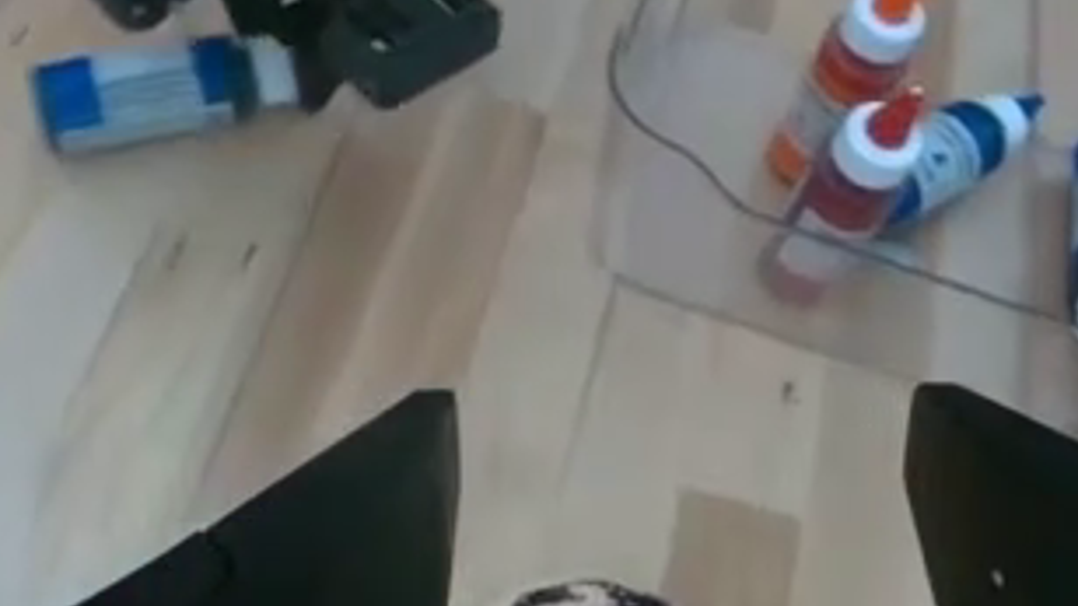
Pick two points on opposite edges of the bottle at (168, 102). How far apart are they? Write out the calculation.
True size: about 3.4 cm
Edge pixels: (158, 48), (175, 134)
Size in the image = sqrt((175 - 158)^2 + (134 - 48)^2) = 88 px
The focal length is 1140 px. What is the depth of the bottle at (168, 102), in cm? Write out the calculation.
Depth = focal length * true size / size in the image = 1140 * 3.4 / 88 = 44.0 cm
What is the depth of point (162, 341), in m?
0.413
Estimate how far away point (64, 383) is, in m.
0.400
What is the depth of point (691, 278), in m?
0.465
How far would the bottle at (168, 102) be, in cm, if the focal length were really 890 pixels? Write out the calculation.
Depth = focal length * true size / size in the image = 890 * 3.4 / 88 = 34.4 cm
